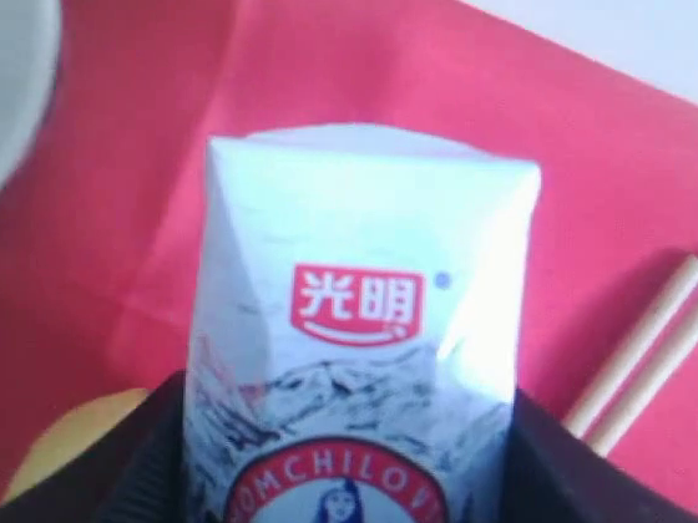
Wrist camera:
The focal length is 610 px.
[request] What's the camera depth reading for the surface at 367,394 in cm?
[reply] The camera is 8.1 cm from the surface at 367,394.
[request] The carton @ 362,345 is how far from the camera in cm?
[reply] Looks like 8.1 cm.
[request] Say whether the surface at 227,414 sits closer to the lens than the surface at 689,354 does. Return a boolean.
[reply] true
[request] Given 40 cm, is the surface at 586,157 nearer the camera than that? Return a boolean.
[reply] true
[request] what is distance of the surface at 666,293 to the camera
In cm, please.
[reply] Approximately 19.4 cm.
